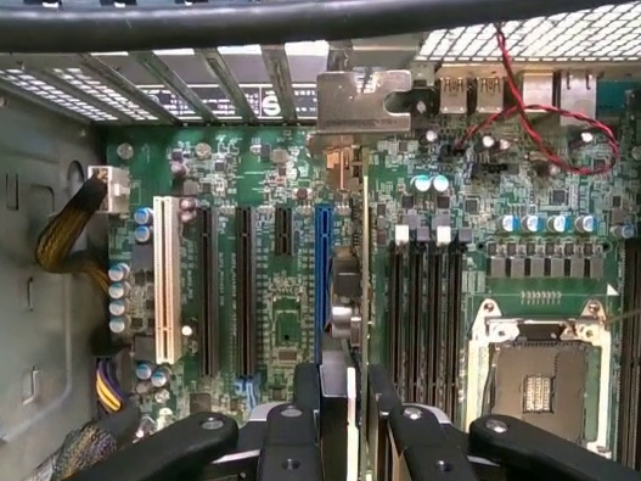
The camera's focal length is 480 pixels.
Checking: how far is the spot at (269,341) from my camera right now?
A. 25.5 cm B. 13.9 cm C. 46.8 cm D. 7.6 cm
A
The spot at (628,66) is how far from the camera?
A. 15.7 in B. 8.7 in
B
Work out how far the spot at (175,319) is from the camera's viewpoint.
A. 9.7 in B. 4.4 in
A
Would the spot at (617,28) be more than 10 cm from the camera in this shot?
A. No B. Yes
B
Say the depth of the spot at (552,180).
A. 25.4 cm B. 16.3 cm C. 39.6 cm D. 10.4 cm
A
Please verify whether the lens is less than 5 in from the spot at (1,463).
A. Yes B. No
B
